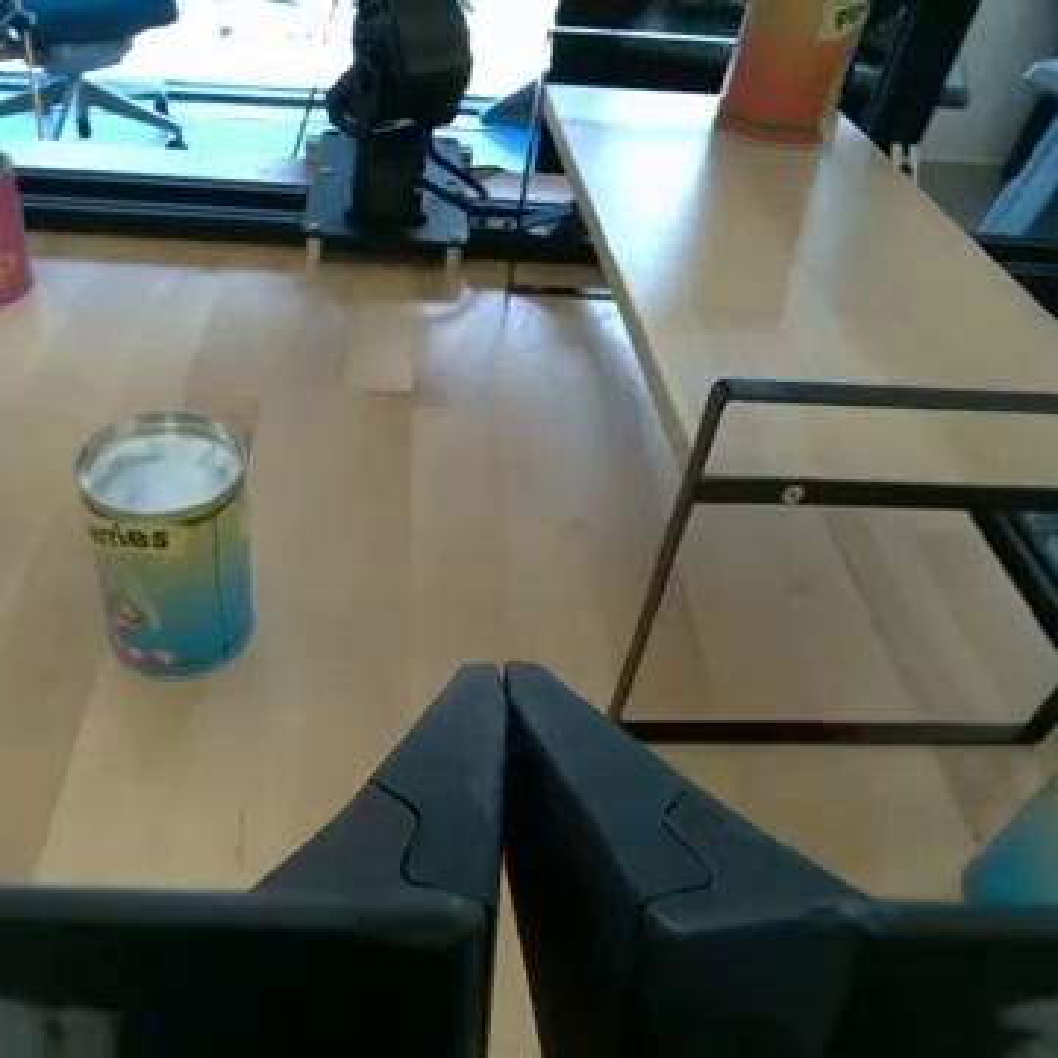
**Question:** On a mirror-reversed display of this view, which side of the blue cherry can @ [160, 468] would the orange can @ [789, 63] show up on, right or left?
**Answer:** left

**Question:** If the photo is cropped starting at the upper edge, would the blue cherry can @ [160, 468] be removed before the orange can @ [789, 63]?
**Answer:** no

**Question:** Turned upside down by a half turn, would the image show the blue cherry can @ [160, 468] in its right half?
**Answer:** yes

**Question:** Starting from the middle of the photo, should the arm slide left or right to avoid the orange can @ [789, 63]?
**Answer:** left

